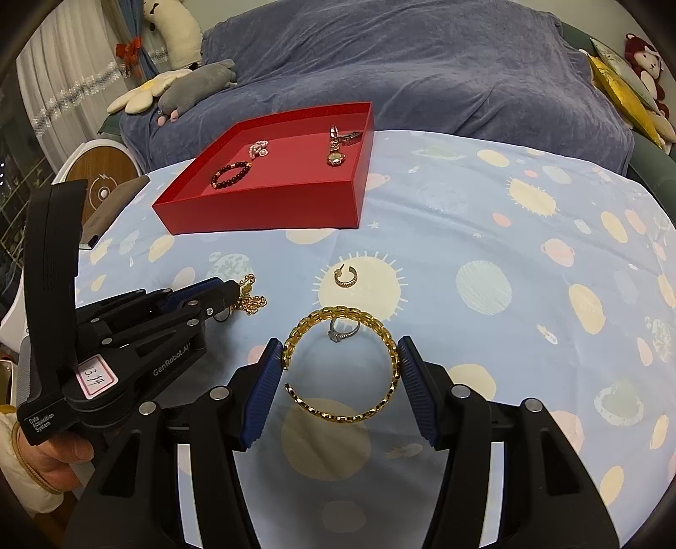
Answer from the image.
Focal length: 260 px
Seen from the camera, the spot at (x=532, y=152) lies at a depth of 28.7 centimeters.
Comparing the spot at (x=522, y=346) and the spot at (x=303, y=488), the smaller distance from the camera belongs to the spot at (x=303, y=488).
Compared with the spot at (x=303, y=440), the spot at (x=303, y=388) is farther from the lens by 2.1 centimeters.
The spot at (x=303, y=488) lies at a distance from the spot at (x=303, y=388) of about 6.5 centimeters.
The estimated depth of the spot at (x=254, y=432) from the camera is 7.2 centimeters.
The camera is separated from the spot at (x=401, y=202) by 23.9 centimeters.
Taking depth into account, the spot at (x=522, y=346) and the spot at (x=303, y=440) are 15.2 centimeters apart.
